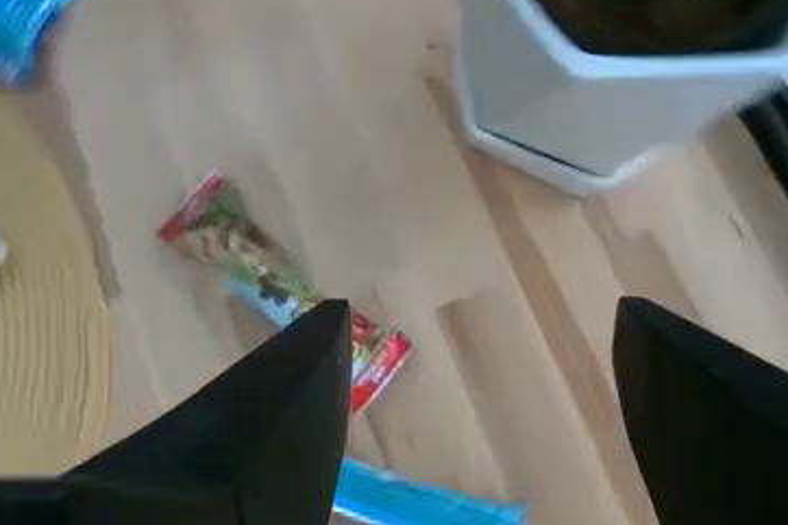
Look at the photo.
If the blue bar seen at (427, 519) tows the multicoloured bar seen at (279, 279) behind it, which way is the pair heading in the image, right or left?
right

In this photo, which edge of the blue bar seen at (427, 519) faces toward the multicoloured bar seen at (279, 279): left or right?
left

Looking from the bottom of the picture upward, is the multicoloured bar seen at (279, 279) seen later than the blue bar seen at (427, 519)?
yes

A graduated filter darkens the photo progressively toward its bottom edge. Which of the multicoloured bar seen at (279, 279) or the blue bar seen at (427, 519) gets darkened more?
the blue bar

